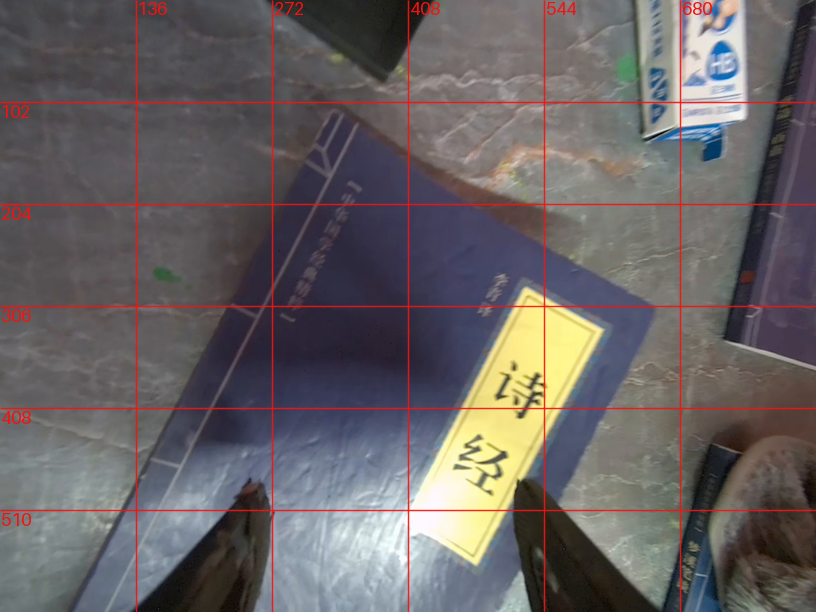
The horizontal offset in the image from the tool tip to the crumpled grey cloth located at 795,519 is 9.0 in to the right.
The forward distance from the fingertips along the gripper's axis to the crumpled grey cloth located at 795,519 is 2.3 in.
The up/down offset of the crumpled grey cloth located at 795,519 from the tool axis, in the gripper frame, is 4.0 in down.
